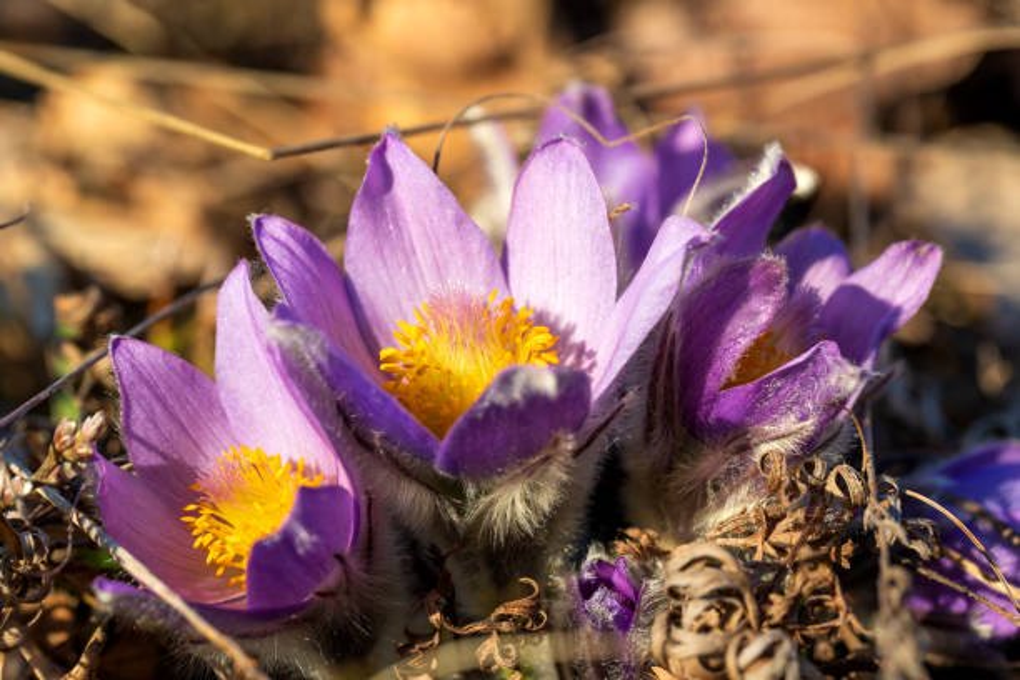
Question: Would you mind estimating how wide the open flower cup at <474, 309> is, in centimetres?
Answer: 5.2 cm

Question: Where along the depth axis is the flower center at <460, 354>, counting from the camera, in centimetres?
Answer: 24.2 cm

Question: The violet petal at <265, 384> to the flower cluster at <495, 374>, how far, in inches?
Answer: 1.2 in

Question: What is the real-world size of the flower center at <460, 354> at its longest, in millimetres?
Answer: 22 mm

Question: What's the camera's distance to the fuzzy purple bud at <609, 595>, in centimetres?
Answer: 23.3 cm

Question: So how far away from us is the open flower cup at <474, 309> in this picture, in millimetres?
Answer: 249 mm

